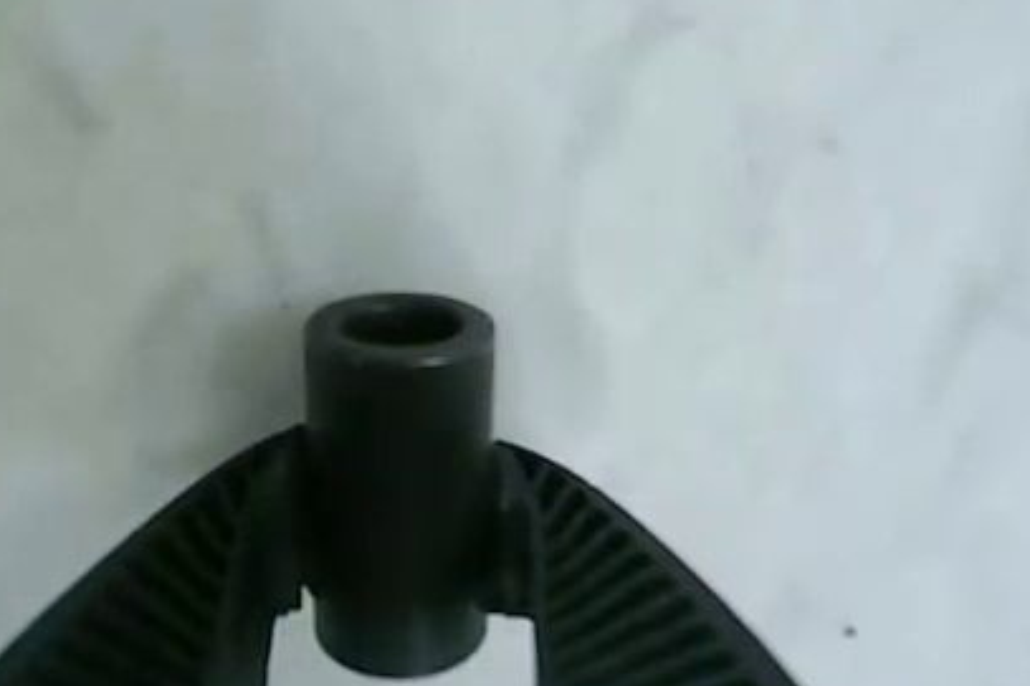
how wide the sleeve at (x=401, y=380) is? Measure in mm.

It measures about 19 mm.

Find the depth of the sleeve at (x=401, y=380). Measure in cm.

The camera is 11.7 cm from the sleeve at (x=401, y=380).

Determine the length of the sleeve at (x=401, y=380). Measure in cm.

Estimated 4.3 cm.

